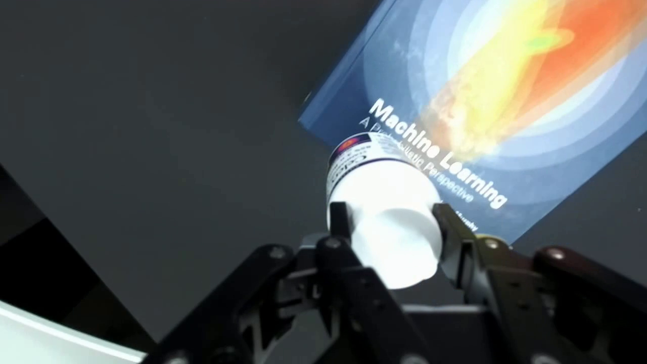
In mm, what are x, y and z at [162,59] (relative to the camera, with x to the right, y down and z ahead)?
(-141, -107, 321)

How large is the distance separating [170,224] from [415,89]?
285 millimetres

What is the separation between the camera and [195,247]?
405mm

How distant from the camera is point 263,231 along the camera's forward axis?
0.389m

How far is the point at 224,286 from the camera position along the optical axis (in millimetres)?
101

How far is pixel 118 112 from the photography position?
0.345 m

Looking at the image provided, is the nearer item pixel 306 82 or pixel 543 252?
pixel 543 252

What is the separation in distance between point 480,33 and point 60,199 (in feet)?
1.406

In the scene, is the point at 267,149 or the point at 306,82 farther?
the point at 267,149

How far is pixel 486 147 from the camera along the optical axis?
0.940 ft

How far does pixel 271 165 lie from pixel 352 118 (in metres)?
0.106

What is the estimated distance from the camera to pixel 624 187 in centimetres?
33.5

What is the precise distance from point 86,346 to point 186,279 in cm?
63.3

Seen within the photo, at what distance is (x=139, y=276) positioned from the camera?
43.1 cm

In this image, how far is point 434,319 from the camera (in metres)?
0.093

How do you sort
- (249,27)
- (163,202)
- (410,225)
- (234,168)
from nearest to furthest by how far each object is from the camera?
1. (410,225)
2. (249,27)
3. (234,168)
4. (163,202)

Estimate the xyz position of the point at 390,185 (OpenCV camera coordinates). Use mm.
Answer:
(30, 1, 169)

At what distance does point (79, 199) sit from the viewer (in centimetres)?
39.2

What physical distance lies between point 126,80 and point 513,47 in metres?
0.316

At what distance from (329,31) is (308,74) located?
0.039 meters

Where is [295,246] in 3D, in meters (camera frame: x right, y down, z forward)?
(-0.032, 0.067, 0.393)

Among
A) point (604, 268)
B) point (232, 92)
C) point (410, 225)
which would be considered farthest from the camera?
point (232, 92)

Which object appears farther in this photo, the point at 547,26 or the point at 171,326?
the point at 171,326
